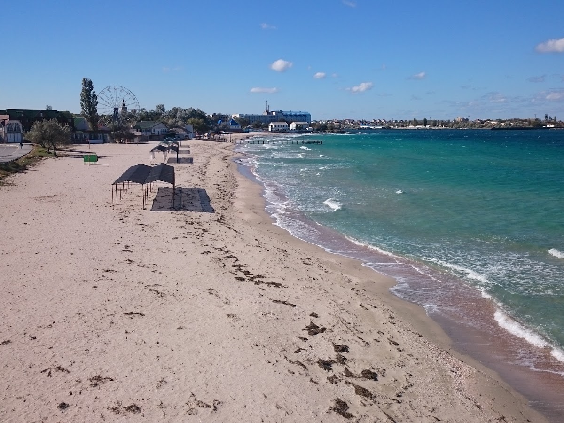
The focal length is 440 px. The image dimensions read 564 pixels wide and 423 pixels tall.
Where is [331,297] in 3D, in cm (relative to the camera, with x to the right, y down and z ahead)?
(142, 244, 1257)

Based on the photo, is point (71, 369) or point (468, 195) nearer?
point (71, 369)

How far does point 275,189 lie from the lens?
36.0 meters

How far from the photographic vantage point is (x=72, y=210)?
21.6 metres

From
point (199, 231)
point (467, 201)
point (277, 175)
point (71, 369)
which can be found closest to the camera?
point (71, 369)

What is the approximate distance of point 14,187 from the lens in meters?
27.3

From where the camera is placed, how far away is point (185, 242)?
1704 cm

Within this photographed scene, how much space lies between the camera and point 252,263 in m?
15.1

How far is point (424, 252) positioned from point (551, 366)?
331 inches

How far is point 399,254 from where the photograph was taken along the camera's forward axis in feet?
57.8

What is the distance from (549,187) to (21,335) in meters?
37.2

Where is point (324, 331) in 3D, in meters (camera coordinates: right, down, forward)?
(1.00, 2.79, 10.33)

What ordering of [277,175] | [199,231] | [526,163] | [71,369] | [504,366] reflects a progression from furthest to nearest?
[526,163]
[277,175]
[199,231]
[504,366]
[71,369]

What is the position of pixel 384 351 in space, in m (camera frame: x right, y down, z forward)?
(2.27, 3.09, 9.72)

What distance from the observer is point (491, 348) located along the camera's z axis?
34.6ft

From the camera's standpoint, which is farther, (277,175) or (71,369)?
(277,175)

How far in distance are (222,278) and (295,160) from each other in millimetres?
50419

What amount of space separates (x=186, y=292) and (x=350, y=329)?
14.9 feet

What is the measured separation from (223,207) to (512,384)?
62.2ft

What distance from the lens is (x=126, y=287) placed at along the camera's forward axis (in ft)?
39.9

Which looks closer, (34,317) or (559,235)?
(34,317)

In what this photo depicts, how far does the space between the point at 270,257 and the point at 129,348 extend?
755cm

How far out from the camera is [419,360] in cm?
954
